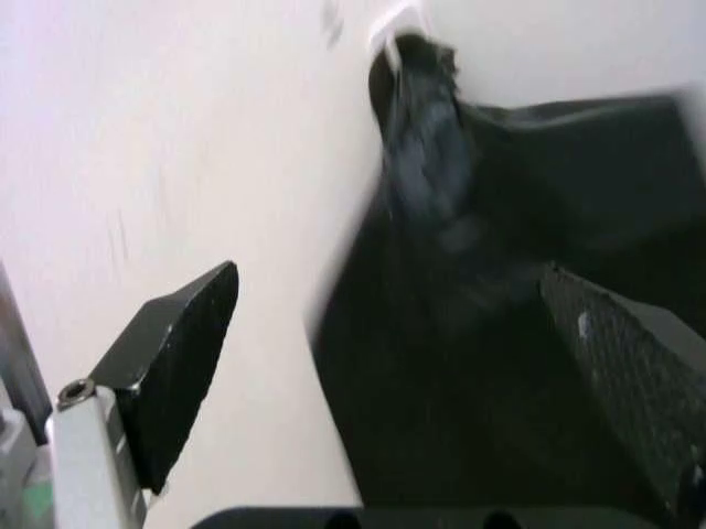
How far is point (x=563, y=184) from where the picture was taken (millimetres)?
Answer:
240 millimetres
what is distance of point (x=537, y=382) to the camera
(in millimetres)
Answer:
266 millimetres
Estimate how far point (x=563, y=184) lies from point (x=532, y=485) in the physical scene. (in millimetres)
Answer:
176 millimetres
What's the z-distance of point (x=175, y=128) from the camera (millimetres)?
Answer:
437 millimetres
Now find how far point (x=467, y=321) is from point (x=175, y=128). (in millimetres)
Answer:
377 millimetres
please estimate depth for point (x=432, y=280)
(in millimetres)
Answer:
292 millimetres
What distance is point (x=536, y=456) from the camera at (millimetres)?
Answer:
276 millimetres
